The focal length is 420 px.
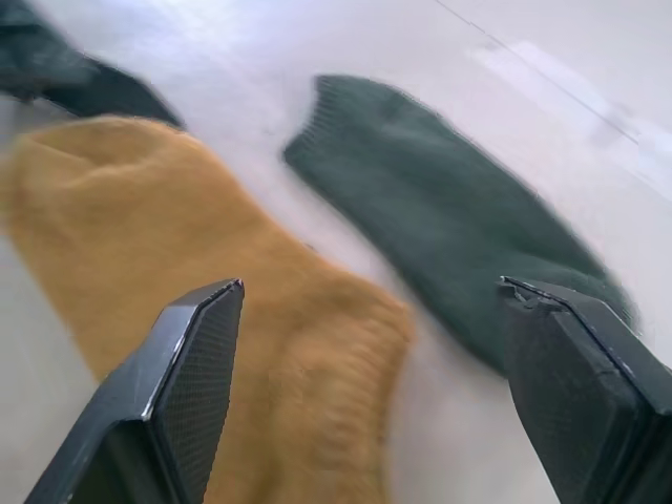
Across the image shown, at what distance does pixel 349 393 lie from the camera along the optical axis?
125 millimetres

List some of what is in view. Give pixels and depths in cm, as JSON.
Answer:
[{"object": "green sock", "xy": [452, 209], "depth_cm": 19.3}, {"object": "yellow knit", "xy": [159, 230], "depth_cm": 15.0}]

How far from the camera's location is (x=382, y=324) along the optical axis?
5.54 inches

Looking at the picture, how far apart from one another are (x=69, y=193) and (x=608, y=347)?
166 mm

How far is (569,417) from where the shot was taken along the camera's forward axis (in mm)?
68

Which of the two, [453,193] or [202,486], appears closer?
[202,486]

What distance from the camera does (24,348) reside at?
151 mm

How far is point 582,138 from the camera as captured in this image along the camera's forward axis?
0.821ft

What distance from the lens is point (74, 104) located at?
0.199 m

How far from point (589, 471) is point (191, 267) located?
124 mm

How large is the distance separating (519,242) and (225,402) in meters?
0.148

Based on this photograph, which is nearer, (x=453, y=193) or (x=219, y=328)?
(x=219, y=328)

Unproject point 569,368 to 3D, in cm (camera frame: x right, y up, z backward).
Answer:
(4.0, -1.9, -6.8)

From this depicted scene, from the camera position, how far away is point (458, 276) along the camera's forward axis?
0.173m

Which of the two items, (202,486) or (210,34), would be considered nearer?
(202,486)

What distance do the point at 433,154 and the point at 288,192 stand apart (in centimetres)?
7.6

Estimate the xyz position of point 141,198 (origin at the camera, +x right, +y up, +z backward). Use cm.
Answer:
(-7.1, 2.0, -15.3)

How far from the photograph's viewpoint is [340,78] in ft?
0.784
